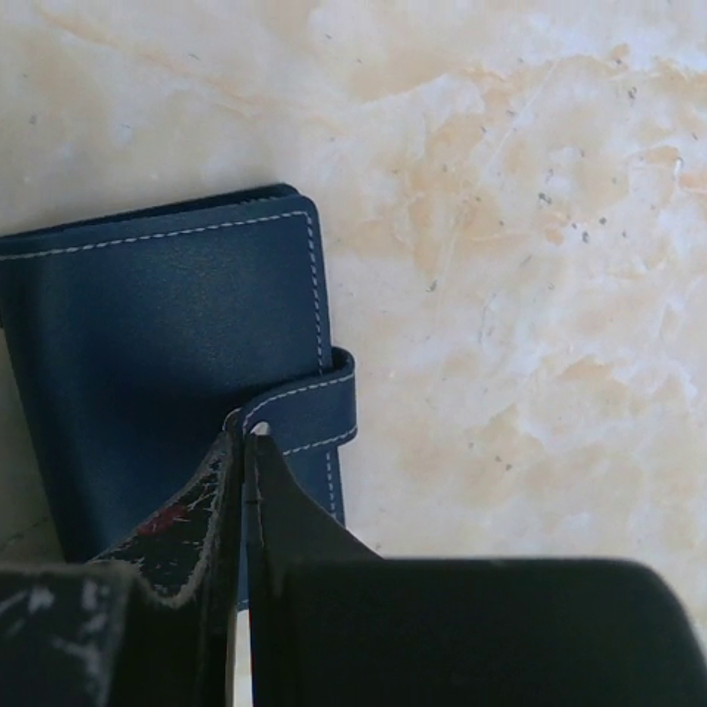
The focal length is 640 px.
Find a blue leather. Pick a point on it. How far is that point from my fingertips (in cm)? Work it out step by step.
Where the fingertips would meet: at (247, 445), depth ≈ 14.9 cm
Blue leather: at (161, 301), depth ≈ 14.5 cm
Ahead = object depth - fingertip depth = 14.5 - 14.9 = -0.4 cm
Right of the fingertips ≈ -1.9 cm
Down from the fingertips ≈ -3.3 cm
Distance = √(ahead² + right² + down²) = √((-0.4)² + (-1.9)² + (-3.3)²) = 3.8 cm
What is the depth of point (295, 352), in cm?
15.7
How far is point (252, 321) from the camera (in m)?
0.152
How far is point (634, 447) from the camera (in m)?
0.223
